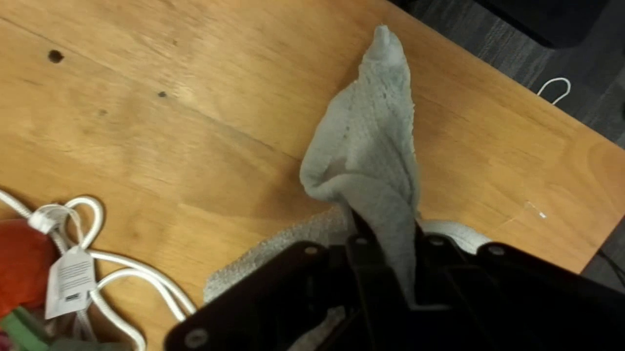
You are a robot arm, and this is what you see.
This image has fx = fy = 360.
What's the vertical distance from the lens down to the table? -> 29.9cm
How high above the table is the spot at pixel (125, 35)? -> 0.0cm
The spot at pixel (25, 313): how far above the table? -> 5.2cm
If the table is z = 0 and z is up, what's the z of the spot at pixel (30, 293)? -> 5.0cm
